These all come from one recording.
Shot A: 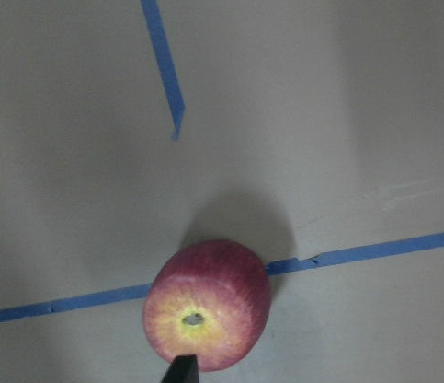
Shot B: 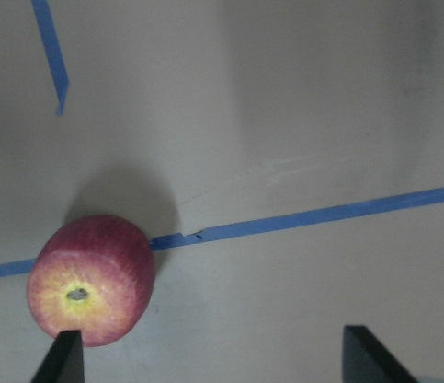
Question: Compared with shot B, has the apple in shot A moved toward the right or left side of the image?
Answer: right

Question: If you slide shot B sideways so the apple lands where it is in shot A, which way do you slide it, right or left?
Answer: right

